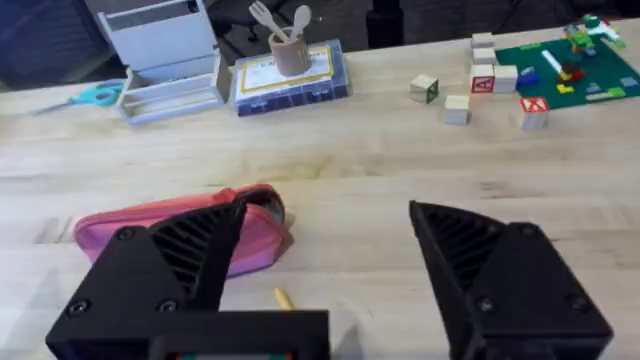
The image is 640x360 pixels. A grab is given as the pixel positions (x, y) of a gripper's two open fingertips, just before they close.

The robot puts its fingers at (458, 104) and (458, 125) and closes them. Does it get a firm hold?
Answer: Yes

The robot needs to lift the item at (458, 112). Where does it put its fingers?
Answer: [[437, 113], [475, 116]]

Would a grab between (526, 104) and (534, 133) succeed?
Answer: Yes

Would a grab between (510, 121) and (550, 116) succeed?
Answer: Yes

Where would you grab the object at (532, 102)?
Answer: [[509, 120], [551, 116]]

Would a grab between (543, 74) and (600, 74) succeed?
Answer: Yes

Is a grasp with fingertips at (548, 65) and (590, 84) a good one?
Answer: Yes

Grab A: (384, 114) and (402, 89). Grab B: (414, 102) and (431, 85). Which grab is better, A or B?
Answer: B

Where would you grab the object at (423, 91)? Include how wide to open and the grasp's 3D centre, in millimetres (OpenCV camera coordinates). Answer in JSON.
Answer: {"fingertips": [[398, 97], [449, 93]], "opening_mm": 75, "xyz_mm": [152, -122, 561]}

